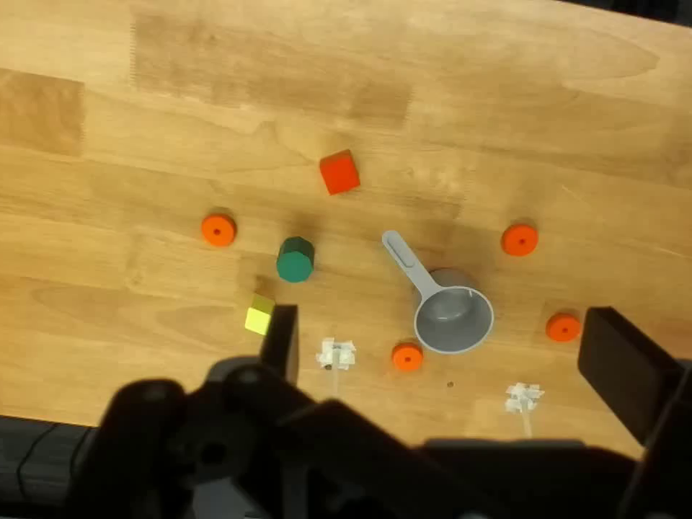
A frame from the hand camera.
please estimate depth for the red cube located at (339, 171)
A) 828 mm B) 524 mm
B) 524 mm

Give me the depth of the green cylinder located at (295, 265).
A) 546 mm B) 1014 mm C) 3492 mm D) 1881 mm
A) 546 mm

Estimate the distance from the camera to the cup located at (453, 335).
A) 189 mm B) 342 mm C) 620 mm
C) 620 mm

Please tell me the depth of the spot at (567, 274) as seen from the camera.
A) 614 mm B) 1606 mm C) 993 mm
A) 614 mm

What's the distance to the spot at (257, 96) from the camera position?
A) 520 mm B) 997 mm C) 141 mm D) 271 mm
A) 520 mm

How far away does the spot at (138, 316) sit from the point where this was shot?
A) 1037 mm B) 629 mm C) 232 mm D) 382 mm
B) 629 mm

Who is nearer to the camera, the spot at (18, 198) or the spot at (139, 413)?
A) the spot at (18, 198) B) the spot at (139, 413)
B) the spot at (139, 413)

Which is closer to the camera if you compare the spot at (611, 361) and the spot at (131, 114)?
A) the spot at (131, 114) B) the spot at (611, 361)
B) the spot at (611, 361)

